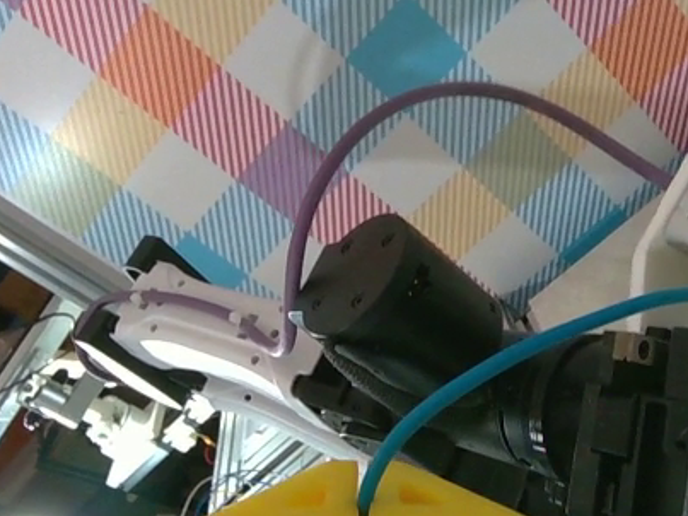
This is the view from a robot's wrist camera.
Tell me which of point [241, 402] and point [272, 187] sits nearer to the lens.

Point [241, 402] is the nearer one.

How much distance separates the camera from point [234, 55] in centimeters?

Depth: 65.7 cm.

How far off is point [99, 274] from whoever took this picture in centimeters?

That's 76.4 cm.

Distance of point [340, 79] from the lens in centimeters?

Somewhere near 67.5 cm.

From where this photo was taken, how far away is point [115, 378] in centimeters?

It's 49.0 cm away.

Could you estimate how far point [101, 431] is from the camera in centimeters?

The camera is 133.7 cm from point [101, 431].

